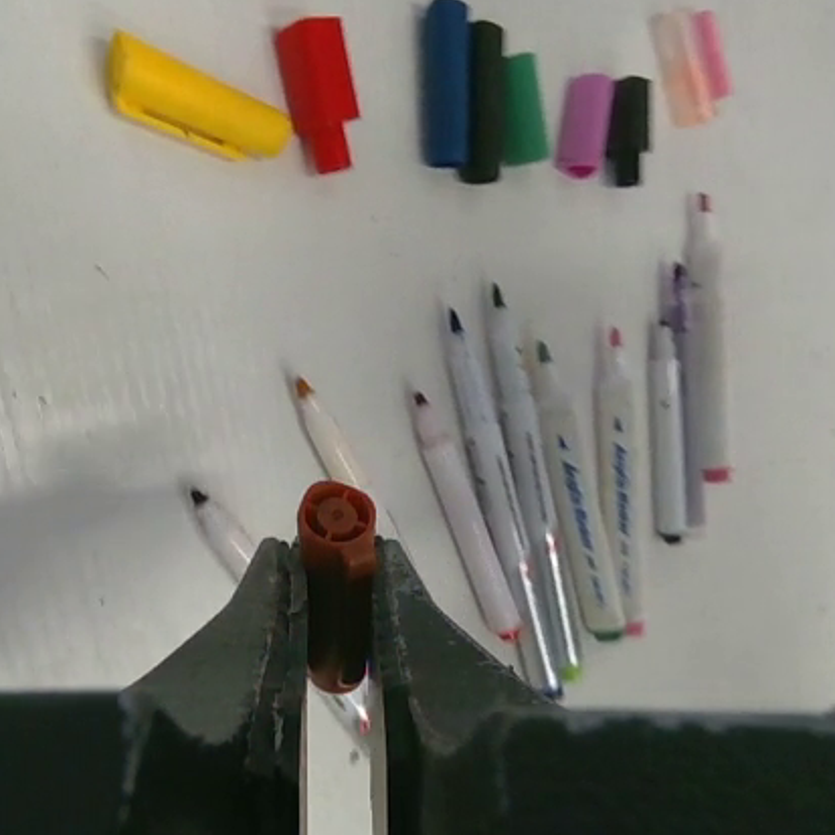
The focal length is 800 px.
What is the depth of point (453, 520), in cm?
23.2
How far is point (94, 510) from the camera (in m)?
0.170
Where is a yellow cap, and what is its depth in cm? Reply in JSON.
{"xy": [156, 89], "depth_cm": 16.1}
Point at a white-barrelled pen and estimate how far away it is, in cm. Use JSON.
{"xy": [520, 427], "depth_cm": 24.1}
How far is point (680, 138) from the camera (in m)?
0.292
